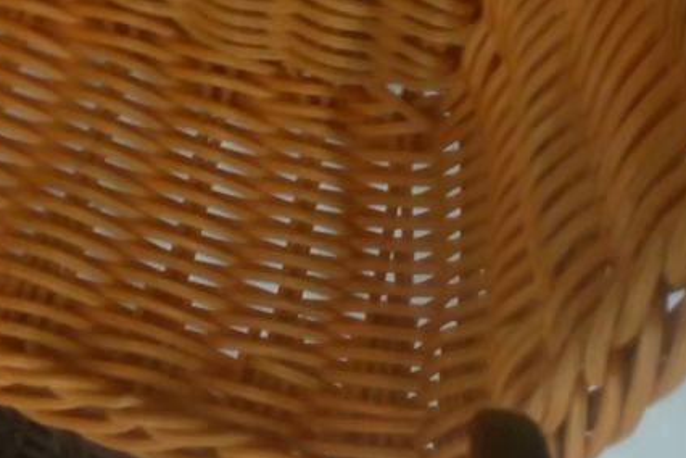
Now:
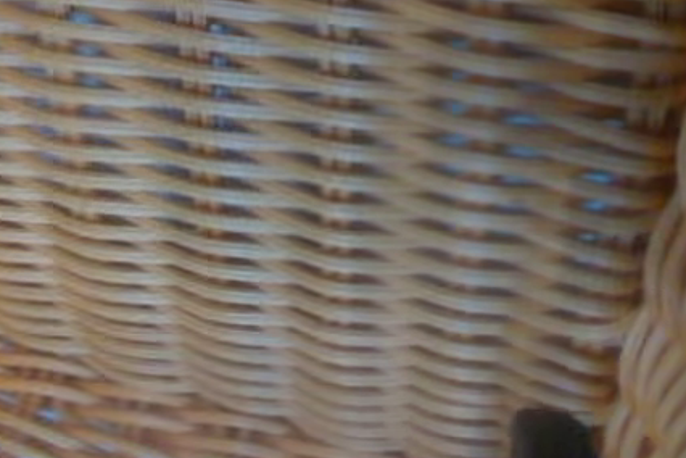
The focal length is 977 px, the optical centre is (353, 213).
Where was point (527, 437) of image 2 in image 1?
on the gripper
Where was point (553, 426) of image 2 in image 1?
on the gripper
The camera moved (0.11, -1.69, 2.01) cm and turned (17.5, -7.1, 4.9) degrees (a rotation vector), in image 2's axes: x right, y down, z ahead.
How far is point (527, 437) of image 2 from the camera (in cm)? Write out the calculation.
Same point in image 1: it moves with the camera, so can't triangulate
Depth by eye: about 11.4 cm
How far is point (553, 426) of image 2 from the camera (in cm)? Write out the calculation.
Same point in image 1: it moves with the camera, so can't triangulate
Depth by eye: about 11.6 cm
